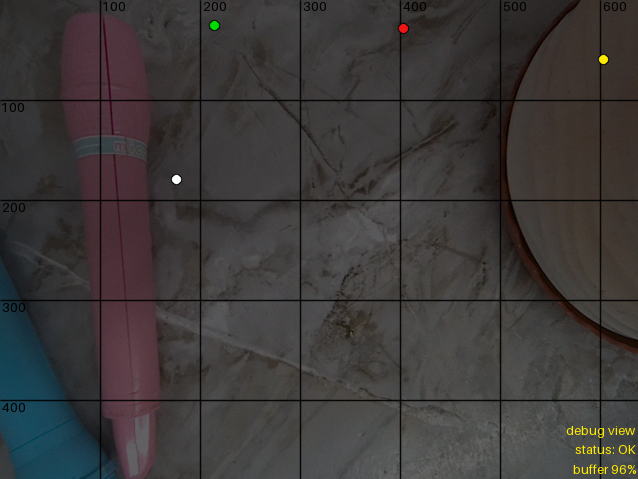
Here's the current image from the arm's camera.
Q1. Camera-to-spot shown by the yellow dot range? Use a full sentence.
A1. The estimated depth of the spot shown by the yellow dot from the camera is 0.183 metres.

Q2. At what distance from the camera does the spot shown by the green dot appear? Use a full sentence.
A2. From where the picture was taken, the spot shown by the green dot is about 0.280 metres away.

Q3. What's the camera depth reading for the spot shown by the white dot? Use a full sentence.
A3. Along the camera's viewing axis, the spot shown by the white dot is 0.269 metres out.

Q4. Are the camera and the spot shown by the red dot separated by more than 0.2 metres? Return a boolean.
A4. True

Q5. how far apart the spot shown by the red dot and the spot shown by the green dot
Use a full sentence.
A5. The spot shown by the red dot and the spot shown by the green dot are 0.118 metres apart.

